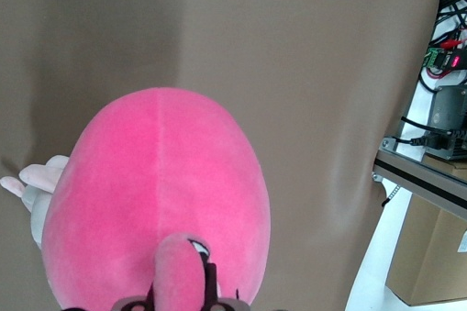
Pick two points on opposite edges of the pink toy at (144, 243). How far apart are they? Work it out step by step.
Physical size ≈ 12.7 cm
Edge pixels: (61, 303), (258, 164)
Apparent size = sqrt((258 - 61)^2 + (303 - 164)^2) = 241 px
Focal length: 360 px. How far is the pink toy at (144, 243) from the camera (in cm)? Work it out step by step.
Depth = focal length * physical size / apparent size = 360 * 12.7 / 241 = 19.0 cm
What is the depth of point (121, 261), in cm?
15.6
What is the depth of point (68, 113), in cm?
46.2
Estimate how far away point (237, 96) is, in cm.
51.0
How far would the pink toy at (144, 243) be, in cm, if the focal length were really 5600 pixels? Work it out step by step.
Depth = focal length * physical size / apparent size = 5600 * 12.7 / 241 = 295.1 cm
